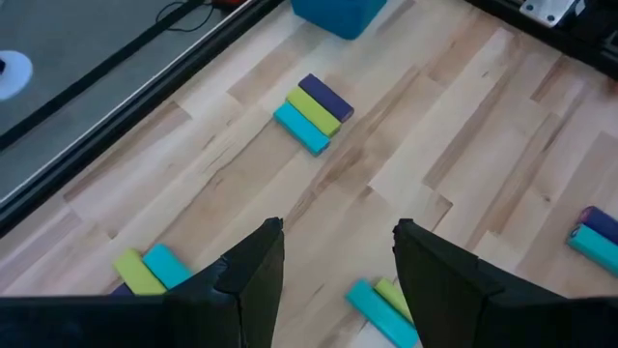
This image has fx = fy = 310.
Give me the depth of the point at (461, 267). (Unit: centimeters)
Approximately 7.0 centimeters.

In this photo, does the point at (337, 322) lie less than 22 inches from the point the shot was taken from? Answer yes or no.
yes

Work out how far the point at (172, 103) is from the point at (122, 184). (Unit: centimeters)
~11.9 centimeters

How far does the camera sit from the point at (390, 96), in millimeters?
About 403 millimeters from the camera.

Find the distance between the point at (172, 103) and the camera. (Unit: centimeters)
Maybe 40.7 centimeters.

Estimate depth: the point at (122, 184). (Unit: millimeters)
Roughly 368 millimeters.

